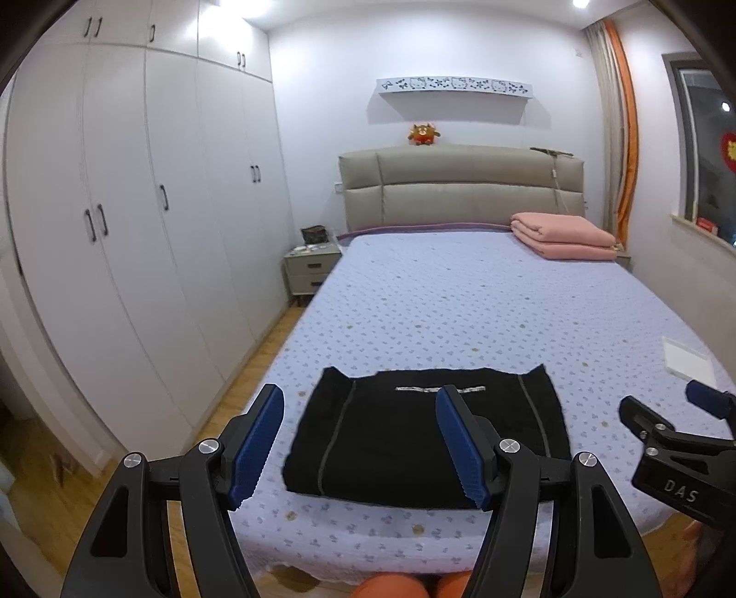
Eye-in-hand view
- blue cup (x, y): no blue cup in this image
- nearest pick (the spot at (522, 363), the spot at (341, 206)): spot at (522, 363)
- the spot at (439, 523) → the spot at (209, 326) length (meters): 1.43
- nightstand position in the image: (311, 266)
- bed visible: yes
